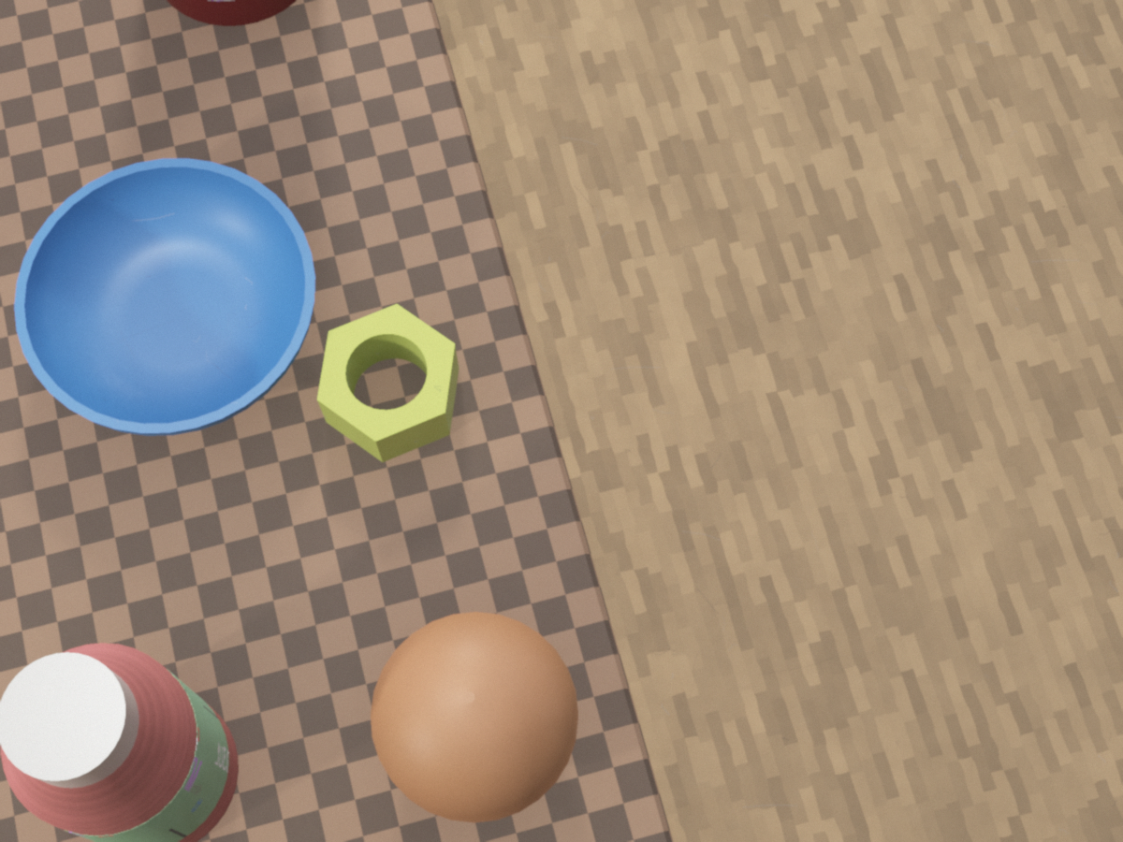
Guess how far the bowl at (165, 297) is from the lens. (in centimeters) Return JSON.
Answer:
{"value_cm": 52.9}
Tell me: the ball at (474, 717) or the nut at (371, 348), which is nearer the camera? Return JSON.
Answer:
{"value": "ball"}
Along the viewing direction, how far away is the bottle at (115, 747) in centimeters? Return JSON.
Answer:
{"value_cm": 39.1}
